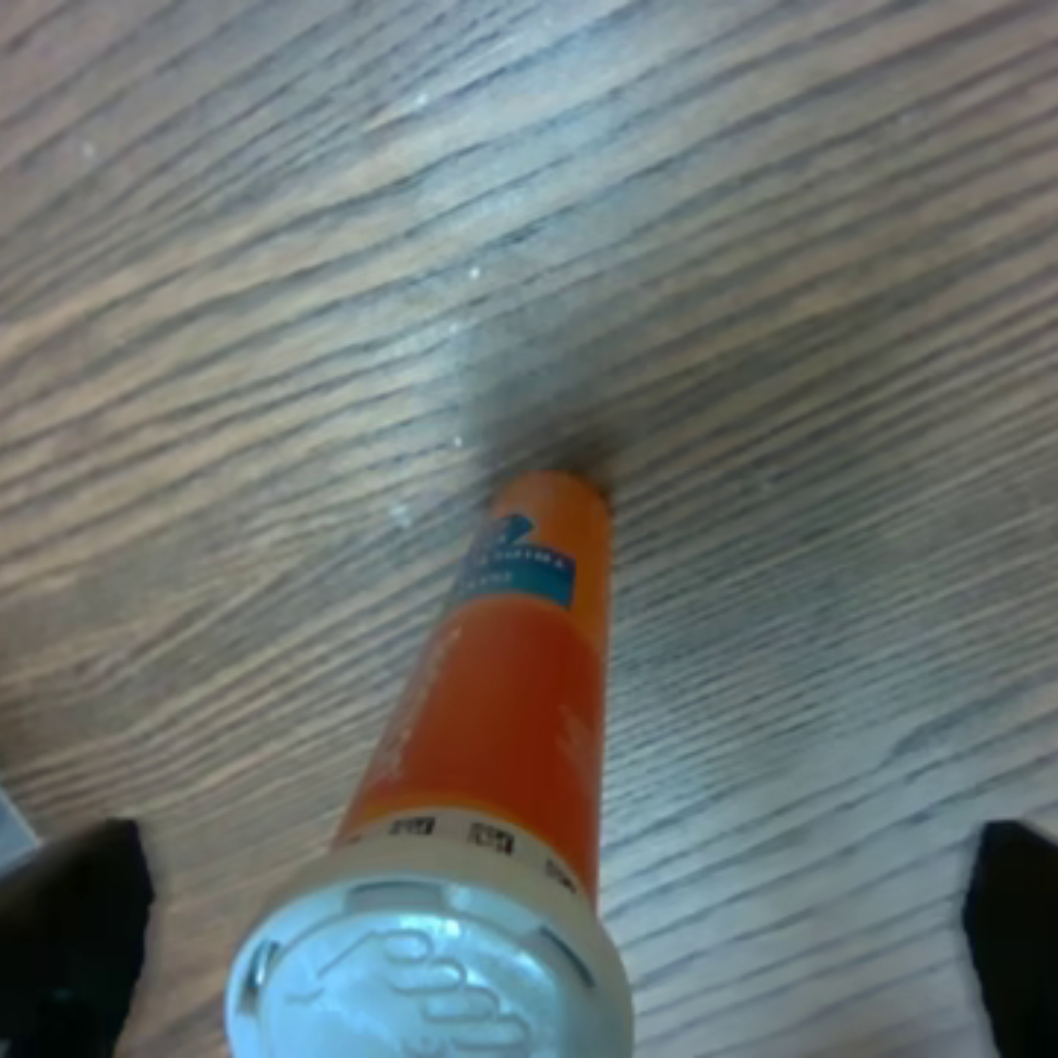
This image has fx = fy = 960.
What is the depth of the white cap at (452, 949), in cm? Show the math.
True size ≈ 3.1 cm
Edges: (242, 949), (612, 949)
Size in the image = 612 − 242 = 370 px
Depth = focal length × true size ÷ size in the image = 960 × 3.1 ÷ 370 = 8.0 cm
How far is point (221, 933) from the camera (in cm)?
24.9
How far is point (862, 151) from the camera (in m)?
0.180
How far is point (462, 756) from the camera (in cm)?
9.8
